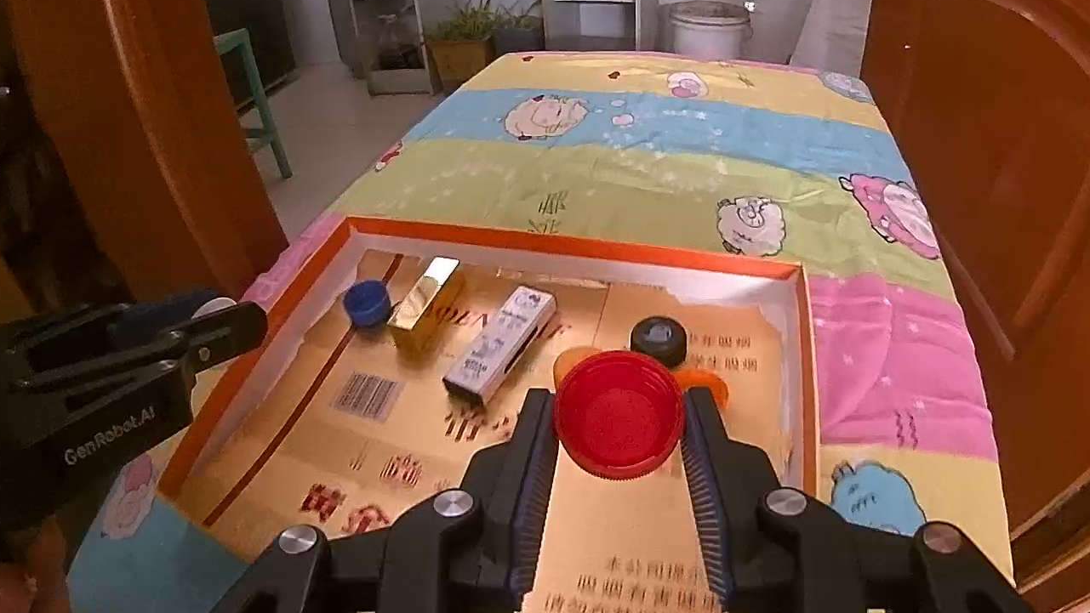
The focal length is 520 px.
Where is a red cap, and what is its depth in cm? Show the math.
Location: (619, 405)
Edge pixels: (618, 351), (618, 479)
Span in the image = 479 - 351 = 128 px
Physical span ≈ 3.0 cm
Distance = focal length × physical span / span in the image = 520 × 3.0 / 128 = 12.2 cm
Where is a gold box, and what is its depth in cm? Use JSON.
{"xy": [412, 325], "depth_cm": 27.0}
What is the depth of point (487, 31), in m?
1.743
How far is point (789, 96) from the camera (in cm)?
53.8
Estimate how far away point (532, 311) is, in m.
0.283
